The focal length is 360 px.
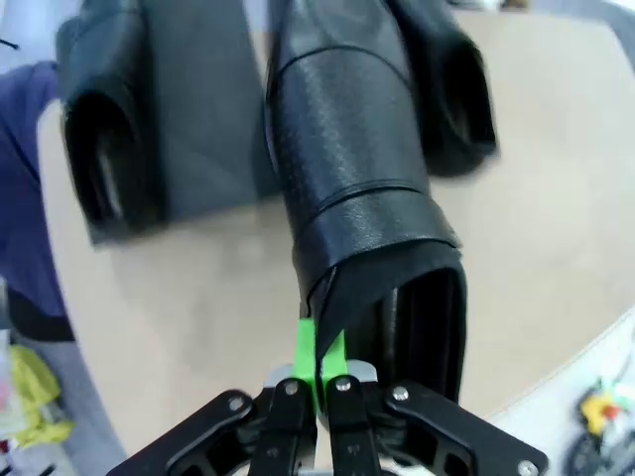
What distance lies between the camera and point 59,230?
364 mm

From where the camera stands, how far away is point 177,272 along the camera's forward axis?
0.388 metres

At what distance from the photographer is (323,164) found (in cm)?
13.2

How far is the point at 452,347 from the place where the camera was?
133 millimetres

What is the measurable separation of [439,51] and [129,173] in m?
0.283

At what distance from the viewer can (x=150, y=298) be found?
0.381 metres

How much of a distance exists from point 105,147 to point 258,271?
21.2 centimetres

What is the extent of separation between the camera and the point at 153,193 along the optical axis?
0.299 meters

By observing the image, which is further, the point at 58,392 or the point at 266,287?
the point at 58,392

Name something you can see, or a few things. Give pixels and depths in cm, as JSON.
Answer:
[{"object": "stand", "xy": [203, 130], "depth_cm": 32.2}, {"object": "shoe", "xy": [362, 198], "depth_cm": 12.5}]

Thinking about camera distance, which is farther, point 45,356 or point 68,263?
point 45,356

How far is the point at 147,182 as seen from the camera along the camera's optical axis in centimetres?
28.5

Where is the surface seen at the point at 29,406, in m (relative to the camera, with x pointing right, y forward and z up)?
(-1.098, 0.943, -0.615)

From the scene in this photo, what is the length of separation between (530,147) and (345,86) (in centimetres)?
46.7

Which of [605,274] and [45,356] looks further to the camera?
[45,356]

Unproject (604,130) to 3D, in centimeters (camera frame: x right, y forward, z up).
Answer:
(55.2, 51.4, 21.9)

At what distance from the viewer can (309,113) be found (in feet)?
0.456

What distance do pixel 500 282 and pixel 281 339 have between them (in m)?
0.302
